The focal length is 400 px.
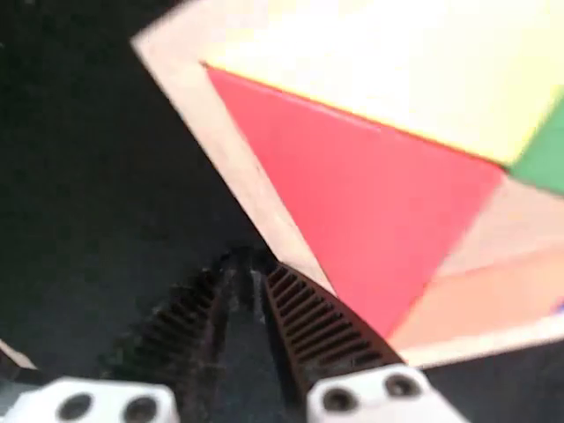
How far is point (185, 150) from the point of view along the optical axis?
0.340 feet

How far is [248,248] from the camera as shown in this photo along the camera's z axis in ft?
0.39

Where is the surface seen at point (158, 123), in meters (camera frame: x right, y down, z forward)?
(-0.030, -0.020, 0.100)

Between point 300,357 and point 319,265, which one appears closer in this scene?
point 300,357

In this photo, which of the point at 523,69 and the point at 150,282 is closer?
the point at 523,69

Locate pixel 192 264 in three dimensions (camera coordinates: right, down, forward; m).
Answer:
(-0.026, 0.018, 0.124)

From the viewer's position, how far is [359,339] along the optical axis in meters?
0.09

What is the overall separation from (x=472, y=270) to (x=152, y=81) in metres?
0.11

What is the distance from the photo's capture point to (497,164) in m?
0.10

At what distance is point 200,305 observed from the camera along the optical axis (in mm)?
101

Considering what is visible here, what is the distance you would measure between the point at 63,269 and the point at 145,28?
0.08 metres

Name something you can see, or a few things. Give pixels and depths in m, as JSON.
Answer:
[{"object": "tray", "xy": [231, 154], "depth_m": 0.102}]

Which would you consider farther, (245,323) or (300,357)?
(245,323)

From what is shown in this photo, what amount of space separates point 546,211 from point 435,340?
0.06 metres

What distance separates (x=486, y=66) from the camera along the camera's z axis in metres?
0.09

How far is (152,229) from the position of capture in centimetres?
11.7

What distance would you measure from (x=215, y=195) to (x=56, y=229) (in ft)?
0.17

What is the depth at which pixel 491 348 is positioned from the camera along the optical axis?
0.455 feet
